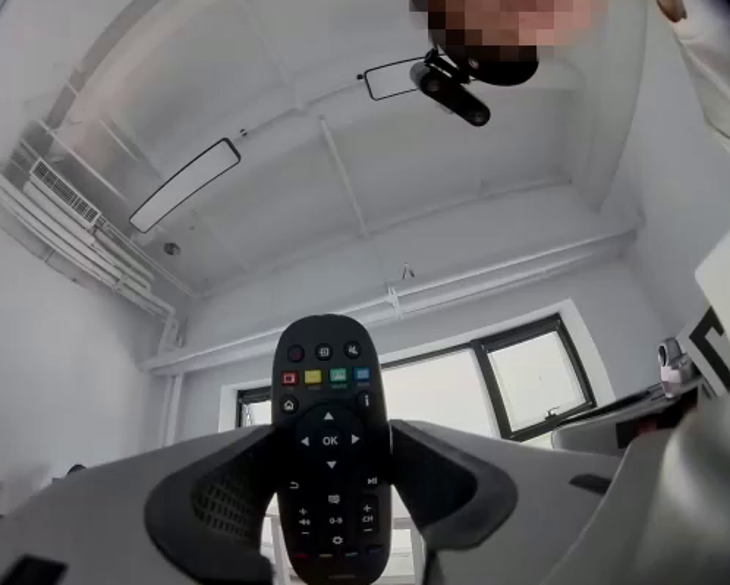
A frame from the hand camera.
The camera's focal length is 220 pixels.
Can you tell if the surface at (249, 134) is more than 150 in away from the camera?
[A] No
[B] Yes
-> A
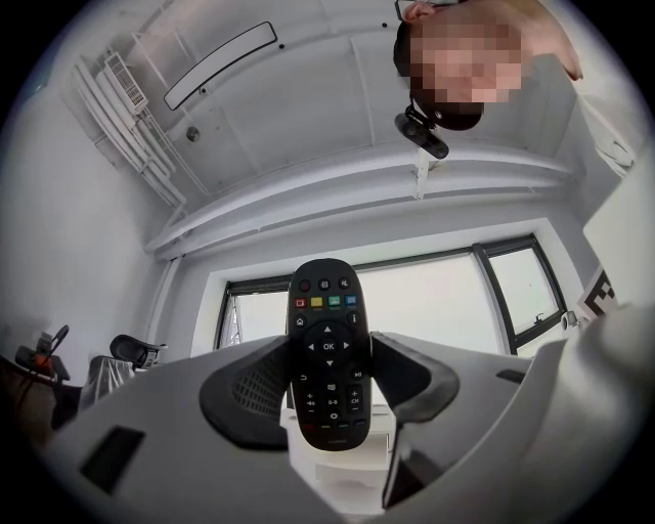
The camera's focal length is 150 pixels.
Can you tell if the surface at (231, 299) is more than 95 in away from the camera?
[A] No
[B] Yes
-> A
